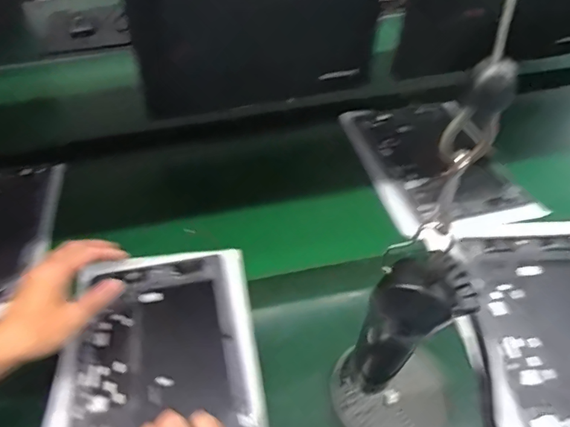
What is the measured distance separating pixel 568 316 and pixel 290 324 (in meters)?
0.31

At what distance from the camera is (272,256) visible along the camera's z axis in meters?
0.59

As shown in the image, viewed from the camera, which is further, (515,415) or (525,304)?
(525,304)

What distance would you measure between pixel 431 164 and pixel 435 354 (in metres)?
0.31

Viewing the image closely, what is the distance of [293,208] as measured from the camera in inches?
25.02

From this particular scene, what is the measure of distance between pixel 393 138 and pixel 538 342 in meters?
0.37

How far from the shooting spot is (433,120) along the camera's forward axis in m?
0.80

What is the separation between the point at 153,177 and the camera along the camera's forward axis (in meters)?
0.73

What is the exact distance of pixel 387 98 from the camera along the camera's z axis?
2.700 ft

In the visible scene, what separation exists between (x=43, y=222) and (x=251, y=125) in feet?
1.23

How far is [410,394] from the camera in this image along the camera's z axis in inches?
18.43

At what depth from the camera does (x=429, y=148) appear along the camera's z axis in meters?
0.74

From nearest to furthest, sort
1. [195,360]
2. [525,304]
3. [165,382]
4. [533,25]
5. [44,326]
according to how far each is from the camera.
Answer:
[44,326]
[165,382]
[525,304]
[195,360]
[533,25]

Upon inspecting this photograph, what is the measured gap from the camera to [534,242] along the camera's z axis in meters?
0.60

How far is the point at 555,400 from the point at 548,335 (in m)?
0.07

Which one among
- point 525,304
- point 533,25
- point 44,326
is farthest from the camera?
point 533,25

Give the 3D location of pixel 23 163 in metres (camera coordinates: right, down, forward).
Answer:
(-0.420, -0.080, 0.700)

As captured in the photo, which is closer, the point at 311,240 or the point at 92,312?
the point at 92,312

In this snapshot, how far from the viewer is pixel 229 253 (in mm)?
586

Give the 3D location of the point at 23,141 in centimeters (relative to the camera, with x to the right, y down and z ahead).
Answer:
(-47.4, -13.1, 78.8)

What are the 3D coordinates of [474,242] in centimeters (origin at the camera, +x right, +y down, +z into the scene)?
(23.5, 3.6, 59.7)

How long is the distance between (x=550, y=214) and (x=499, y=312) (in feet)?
0.62

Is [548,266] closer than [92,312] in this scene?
No
